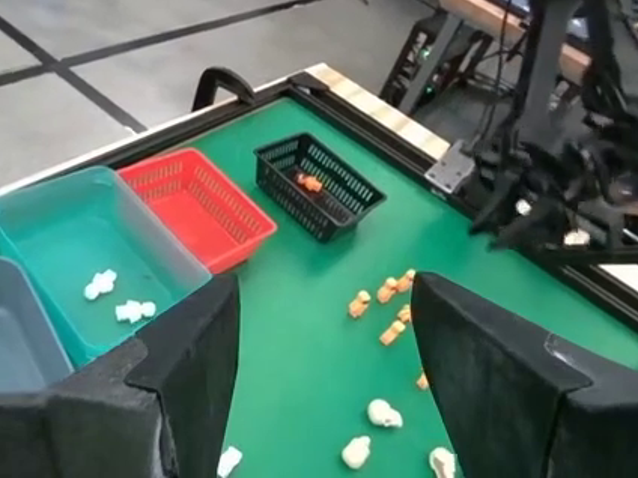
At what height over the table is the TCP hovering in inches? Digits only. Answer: 13.3
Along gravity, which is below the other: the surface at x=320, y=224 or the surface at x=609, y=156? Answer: surface at x=320, y=224
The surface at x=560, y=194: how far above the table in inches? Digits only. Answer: 7.2
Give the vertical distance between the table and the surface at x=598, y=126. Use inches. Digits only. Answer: 9.5
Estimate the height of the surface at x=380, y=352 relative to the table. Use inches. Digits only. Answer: 0.0
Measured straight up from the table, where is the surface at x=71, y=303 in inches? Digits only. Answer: 0.0
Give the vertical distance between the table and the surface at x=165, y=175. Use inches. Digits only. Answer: 1.3
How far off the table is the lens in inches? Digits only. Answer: 16.6
